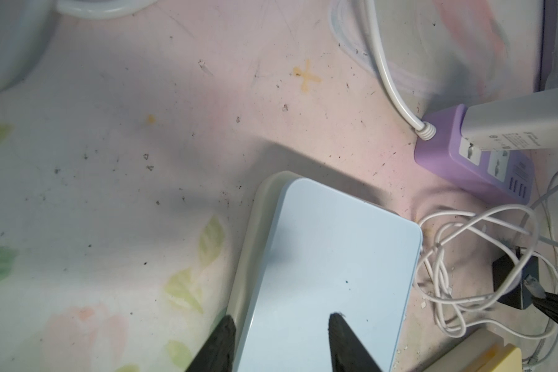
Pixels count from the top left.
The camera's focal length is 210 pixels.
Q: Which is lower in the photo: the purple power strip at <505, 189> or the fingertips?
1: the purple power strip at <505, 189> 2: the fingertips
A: 2
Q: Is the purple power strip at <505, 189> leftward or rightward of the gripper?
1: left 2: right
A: 2
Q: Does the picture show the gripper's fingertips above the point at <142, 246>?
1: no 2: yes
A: 1
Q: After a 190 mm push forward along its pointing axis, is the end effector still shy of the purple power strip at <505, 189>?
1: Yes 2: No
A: 2
